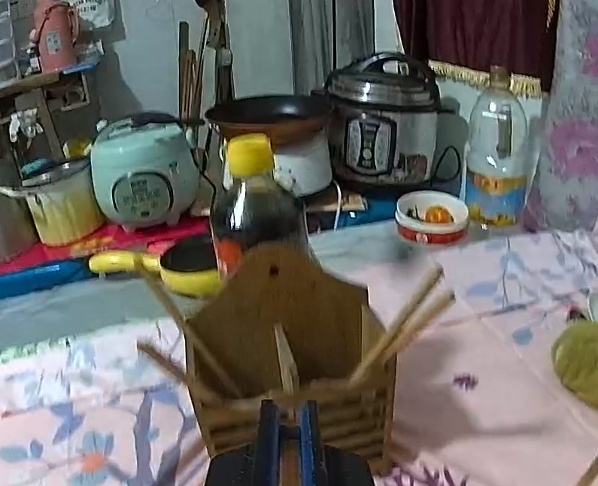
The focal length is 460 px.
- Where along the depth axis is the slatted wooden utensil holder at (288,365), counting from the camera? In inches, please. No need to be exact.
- 12 inches.
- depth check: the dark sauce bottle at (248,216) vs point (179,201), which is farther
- Point (179,201).
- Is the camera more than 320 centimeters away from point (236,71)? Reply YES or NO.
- NO.
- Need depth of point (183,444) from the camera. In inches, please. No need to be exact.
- 15 inches.
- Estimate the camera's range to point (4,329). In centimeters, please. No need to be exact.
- 64 centimeters.
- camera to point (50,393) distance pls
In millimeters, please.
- 466 millimeters.
